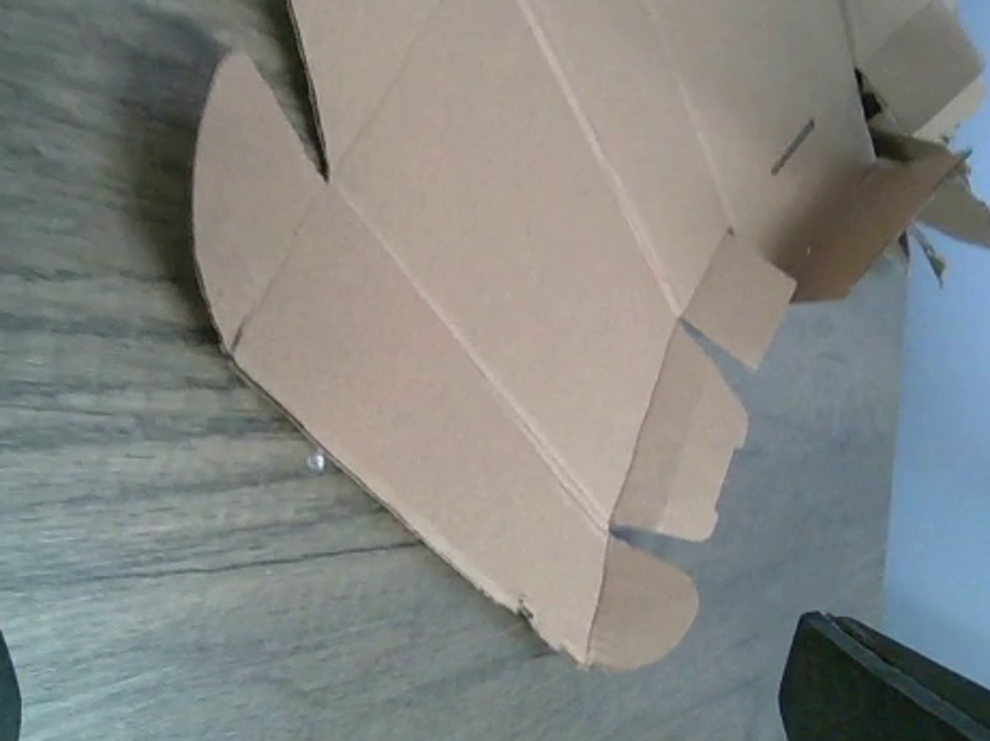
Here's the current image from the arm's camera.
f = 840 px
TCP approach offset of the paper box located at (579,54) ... 20.7 cm
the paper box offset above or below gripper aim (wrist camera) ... Up 4.9 cm
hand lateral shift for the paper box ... Right 5.7 cm
